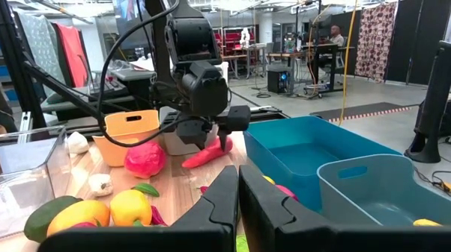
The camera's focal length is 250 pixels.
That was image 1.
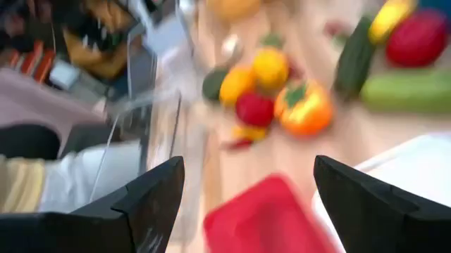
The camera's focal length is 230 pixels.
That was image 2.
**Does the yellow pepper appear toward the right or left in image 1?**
left

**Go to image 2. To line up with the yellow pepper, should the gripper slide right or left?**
right

